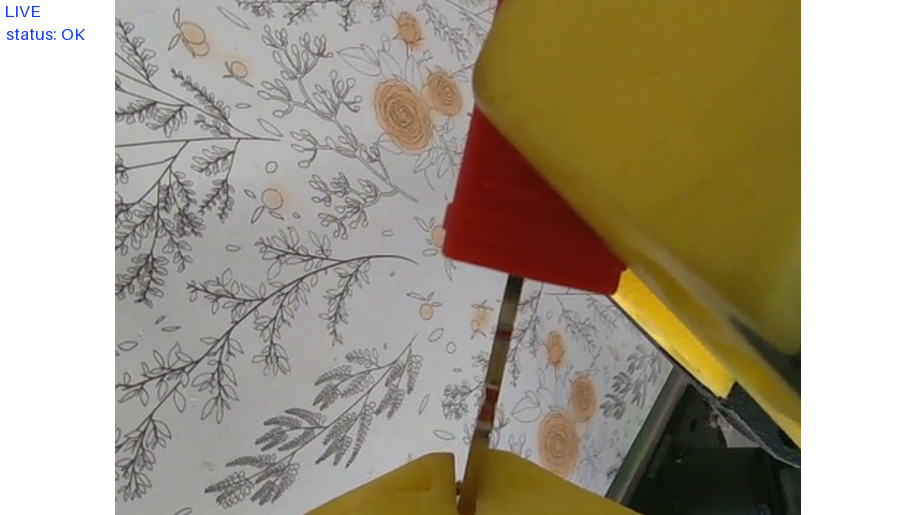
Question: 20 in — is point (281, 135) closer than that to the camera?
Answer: Yes

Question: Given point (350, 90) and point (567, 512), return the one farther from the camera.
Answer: point (350, 90)

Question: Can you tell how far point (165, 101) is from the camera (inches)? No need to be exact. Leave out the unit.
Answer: 8

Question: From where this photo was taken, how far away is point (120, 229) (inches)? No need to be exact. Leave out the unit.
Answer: 7

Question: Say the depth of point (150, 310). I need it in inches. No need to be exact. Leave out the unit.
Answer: 7

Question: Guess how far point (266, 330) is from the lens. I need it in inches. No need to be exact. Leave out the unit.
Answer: 8

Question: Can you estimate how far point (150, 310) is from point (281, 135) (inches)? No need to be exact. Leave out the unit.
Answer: 4

